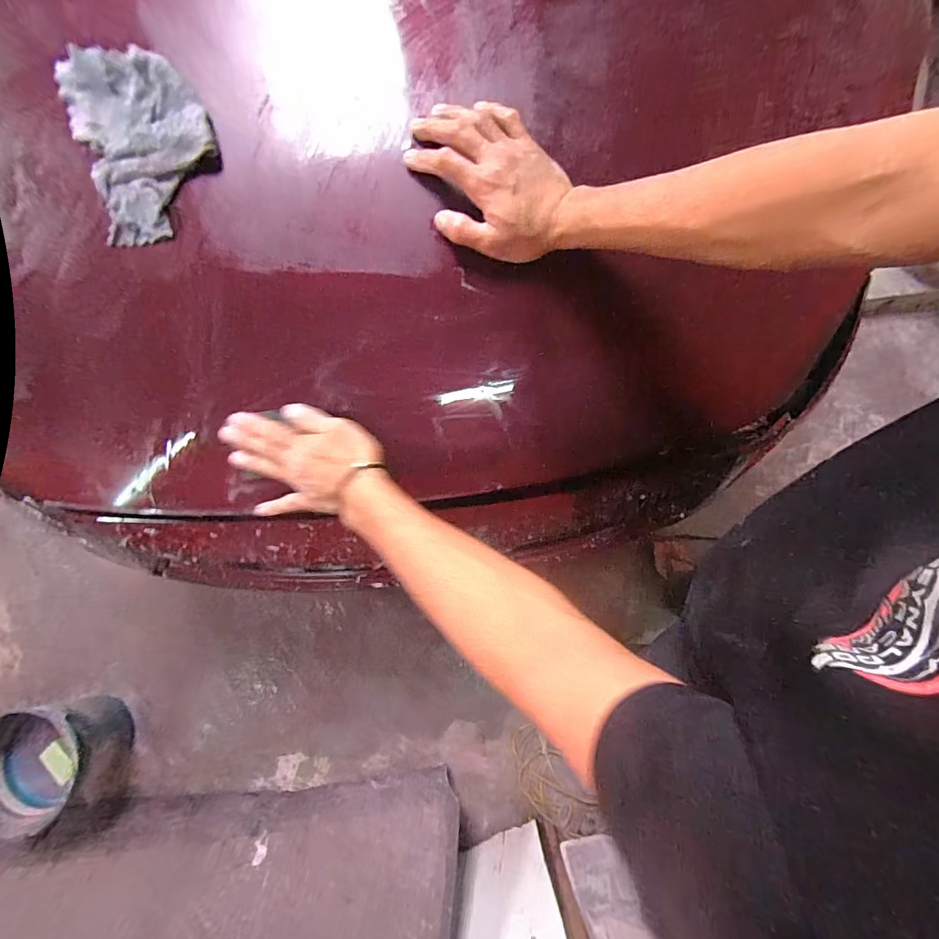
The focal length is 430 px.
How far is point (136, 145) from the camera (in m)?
0.421
